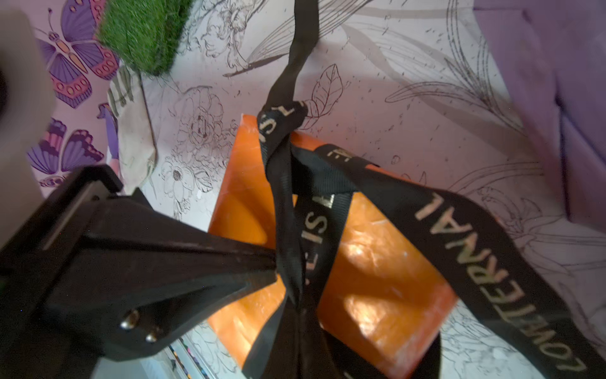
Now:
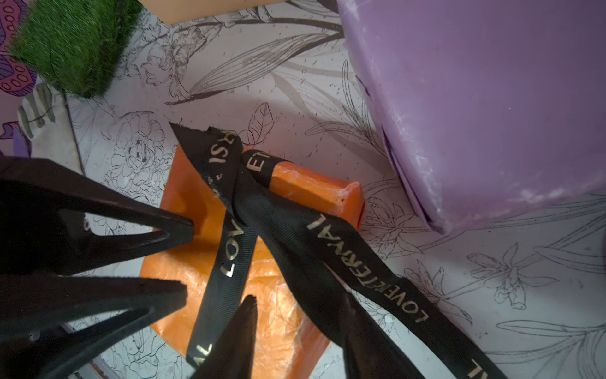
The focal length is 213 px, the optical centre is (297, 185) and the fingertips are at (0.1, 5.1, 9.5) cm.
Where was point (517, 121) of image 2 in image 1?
out of view
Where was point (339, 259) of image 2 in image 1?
[464, 271]
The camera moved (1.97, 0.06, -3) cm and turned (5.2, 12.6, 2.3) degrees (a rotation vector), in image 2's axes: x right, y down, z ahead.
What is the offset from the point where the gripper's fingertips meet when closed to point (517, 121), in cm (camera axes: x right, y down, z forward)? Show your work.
Match in image 1: out of view, so can't triangulate
Depth: about 8.5 cm
Right of the camera: about 8.8 cm
Down from the camera: about -2.4 cm
Offset = (right, down, depth) - fingertips = (8.8, -2.4, 8.5) - (0.1, 5.1, 9.5) = (8.7, -7.5, -1.0) cm
Between the fingers? no
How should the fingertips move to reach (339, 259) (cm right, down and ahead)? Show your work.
Match in image 1: (464, 271)
Lens distortion: small
Corrected for the turn = (464, 271) rotated by (-5.2, -12.6, -2.3) degrees = (406, 276)
Parallax in x = 406 - 339 = 67 px
Pixels from centre = 406 - 297 = 109 px
Depth = (focal length * move right - pixels from centre * move ahead) / parallax = (213 * 1.97 - 109 * (-3)) / 67 = (419.61 - (-327)) / 67 = 746.61 / 67 = 11.1 cm
Right of the camera: about 2.2 cm
Down from the camera: about 3.6 cm
Offset = (right, down, depth) - fingertips = (2.2, 3.6, 11.1) - (0.1, 5.1, 9.5) = (2.1, -1.5, 1.6) cm
Between the fingers? no
